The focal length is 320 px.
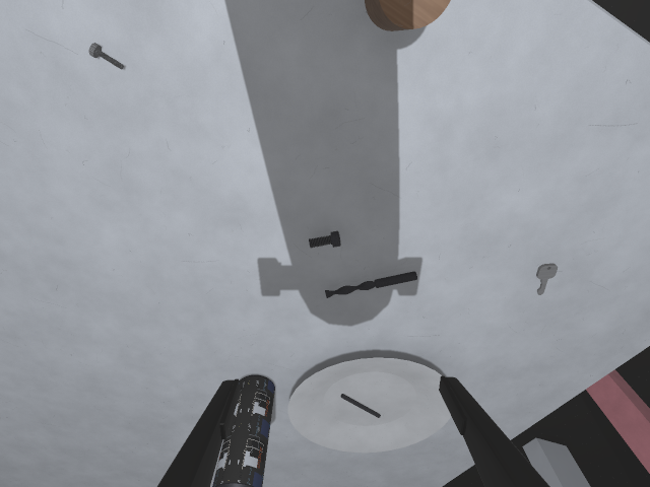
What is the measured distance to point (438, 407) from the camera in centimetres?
46.5

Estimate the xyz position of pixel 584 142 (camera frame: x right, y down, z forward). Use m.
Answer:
(0.223, -0.087, 0.277)

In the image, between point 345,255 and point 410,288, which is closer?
point 345,255

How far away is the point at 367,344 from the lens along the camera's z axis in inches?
16.24

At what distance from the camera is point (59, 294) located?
1.190 feet

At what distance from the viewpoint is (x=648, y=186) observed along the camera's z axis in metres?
0.299

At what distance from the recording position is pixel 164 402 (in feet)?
1.562

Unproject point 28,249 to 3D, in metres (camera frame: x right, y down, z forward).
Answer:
(-0.303, 0.006, 0.329)

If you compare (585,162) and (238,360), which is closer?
(585,162)

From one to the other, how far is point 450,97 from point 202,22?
193mm

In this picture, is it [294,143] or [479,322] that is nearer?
[294,143]

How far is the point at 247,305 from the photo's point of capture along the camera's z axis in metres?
0.375

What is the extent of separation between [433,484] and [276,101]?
0.742 meters

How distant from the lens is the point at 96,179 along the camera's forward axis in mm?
290

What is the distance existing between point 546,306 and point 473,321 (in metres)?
0.084

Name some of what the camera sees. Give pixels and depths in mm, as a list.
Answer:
- key (545, 275): 351 mm
- bolt (326, 240): 315 mm
- plate (380, 392): 461 mm
- can (247, 435): 372 mm

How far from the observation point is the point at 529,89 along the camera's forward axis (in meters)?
0.254

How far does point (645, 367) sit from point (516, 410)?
6.193 feet
